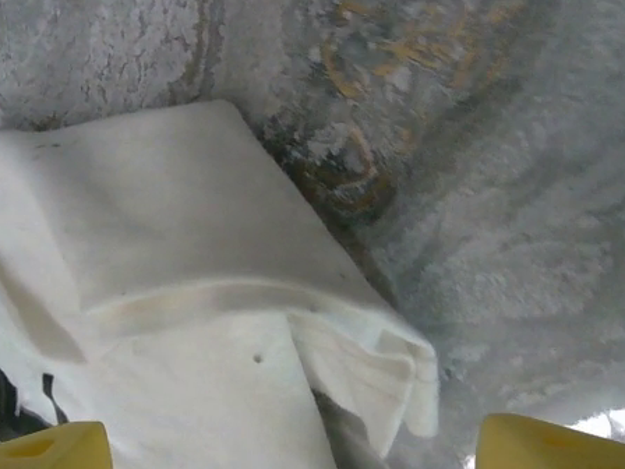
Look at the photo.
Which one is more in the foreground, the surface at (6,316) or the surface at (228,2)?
surface at (228,2)
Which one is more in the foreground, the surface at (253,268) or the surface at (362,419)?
surface at (253,268)
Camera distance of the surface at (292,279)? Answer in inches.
4.2
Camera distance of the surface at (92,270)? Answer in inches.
4.6
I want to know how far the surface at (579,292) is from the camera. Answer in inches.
4.3
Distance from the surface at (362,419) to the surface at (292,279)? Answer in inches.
2.6
